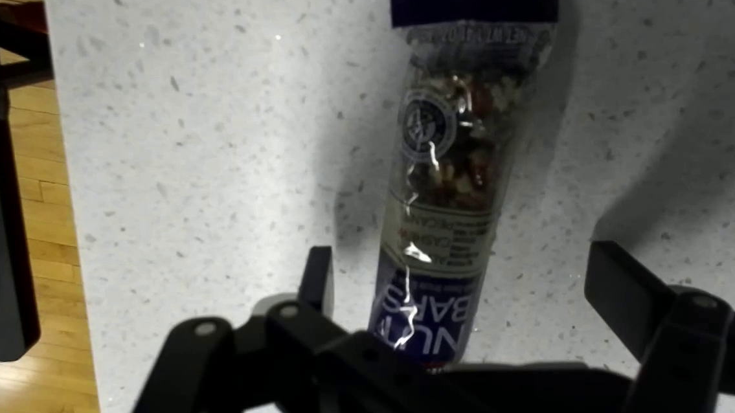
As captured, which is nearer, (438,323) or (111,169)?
(438,323)

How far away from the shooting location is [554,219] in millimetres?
159

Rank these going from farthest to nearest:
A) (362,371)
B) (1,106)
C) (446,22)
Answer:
(1,106) > (446,22) > (362,371)

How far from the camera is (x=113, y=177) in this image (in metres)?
0.168

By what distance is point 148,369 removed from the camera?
20.2 centimetres

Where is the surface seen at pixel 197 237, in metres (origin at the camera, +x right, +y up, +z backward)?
(-0.062, -0.011, -0.175)

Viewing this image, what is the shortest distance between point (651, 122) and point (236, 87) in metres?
0.128

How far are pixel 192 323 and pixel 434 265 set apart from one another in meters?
0.068

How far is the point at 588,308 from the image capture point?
6.73 inches

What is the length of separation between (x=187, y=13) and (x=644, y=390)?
149 millimetres

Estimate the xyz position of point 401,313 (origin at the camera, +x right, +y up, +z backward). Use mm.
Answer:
(11, -34, -148)

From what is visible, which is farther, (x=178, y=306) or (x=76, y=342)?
(x=76, y=342)

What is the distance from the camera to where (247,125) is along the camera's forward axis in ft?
0.513

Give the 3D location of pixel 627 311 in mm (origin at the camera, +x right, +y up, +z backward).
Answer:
(75, -30, -136)

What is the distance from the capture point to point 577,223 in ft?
0.520

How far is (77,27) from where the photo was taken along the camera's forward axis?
14.9cm

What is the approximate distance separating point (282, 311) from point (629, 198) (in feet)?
0.380

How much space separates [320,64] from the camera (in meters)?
0.146

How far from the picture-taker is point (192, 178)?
6.52 inches

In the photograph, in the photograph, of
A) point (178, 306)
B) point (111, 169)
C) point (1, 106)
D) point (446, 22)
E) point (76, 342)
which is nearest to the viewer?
point (446, 22)

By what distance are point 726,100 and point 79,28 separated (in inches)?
7.72

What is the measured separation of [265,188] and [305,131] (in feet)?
0.083
